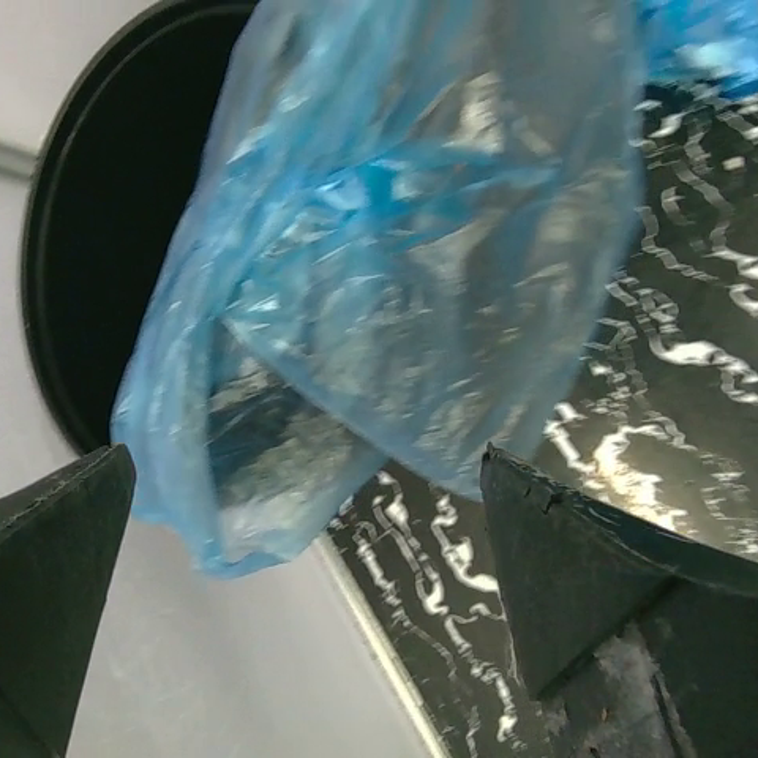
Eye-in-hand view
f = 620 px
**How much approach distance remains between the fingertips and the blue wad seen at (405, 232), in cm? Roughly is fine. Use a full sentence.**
The forward offset of the blue wad seen at (405, 232) from the gripper's fingertips along the tool axis is 9cm.

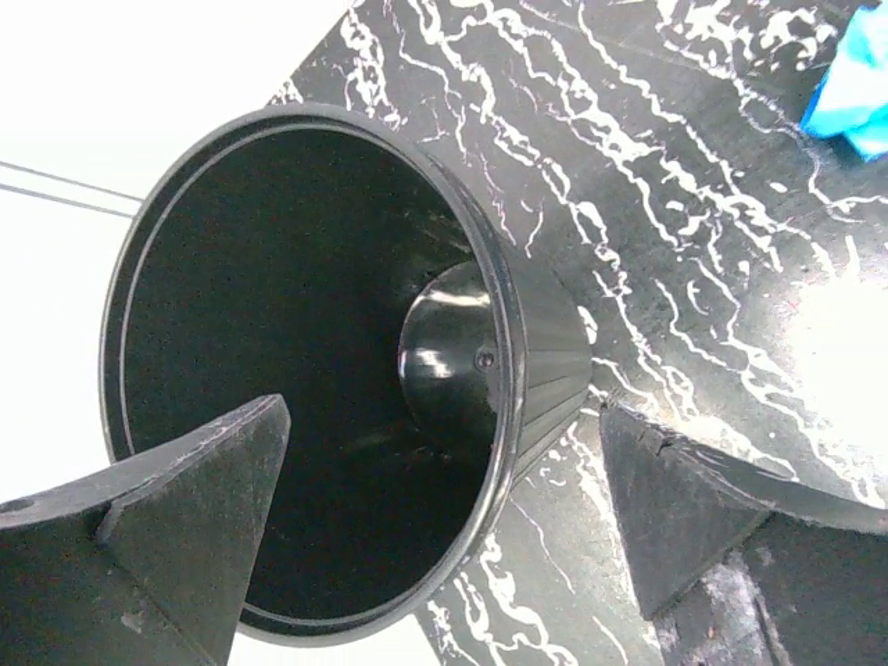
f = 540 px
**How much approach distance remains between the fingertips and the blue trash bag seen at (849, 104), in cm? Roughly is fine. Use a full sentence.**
The forward offset of the blue trash bag seen at (849, 104) from the gripper's fingertips along the tool axis is 26cm.

